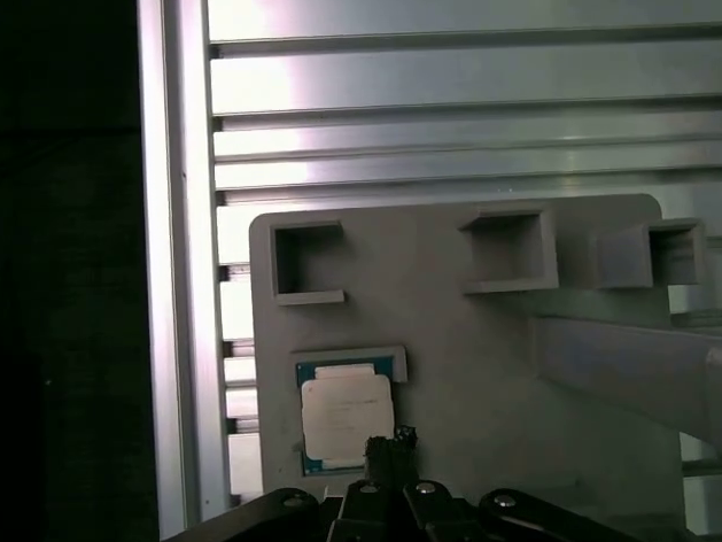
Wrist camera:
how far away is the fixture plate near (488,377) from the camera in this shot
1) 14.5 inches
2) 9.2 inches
2) 9.2 inches
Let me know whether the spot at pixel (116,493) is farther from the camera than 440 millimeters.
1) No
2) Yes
2) Yes
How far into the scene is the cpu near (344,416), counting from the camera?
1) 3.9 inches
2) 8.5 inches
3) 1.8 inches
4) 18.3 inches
2) 8.5 inches
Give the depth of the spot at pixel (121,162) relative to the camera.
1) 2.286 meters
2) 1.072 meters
2) 1.072 meters
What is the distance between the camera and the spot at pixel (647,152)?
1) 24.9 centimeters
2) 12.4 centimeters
1) 24.9 centimeters
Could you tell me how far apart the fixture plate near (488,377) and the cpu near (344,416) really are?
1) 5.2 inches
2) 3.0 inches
2) 3.0 inches
